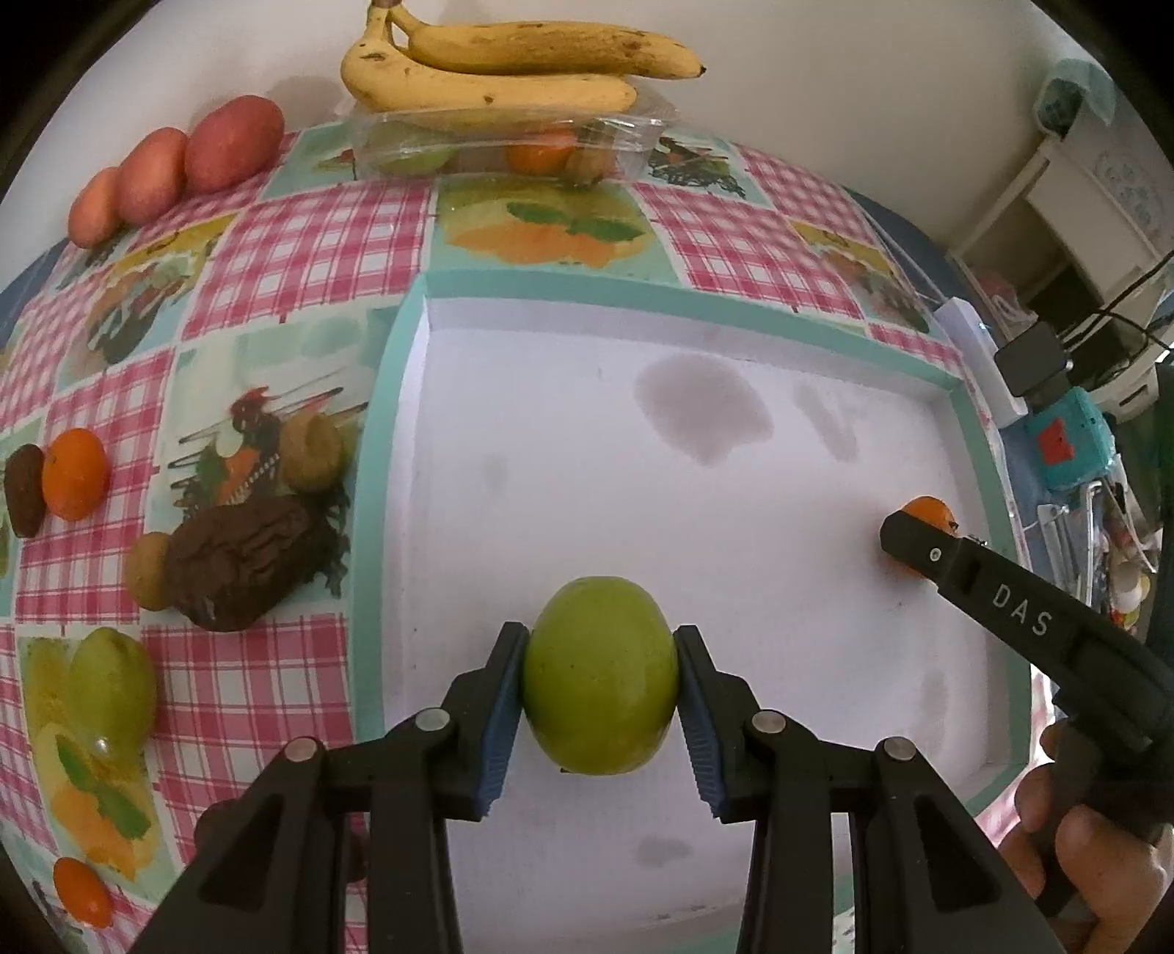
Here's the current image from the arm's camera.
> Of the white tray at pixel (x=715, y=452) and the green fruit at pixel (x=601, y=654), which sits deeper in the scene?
the white tray
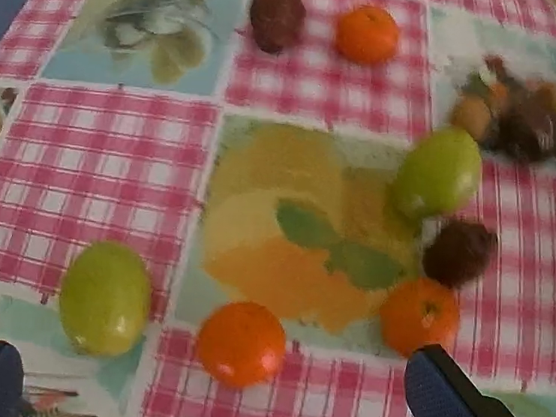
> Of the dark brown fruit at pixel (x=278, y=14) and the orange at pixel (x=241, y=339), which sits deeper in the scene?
the dark brown fruit
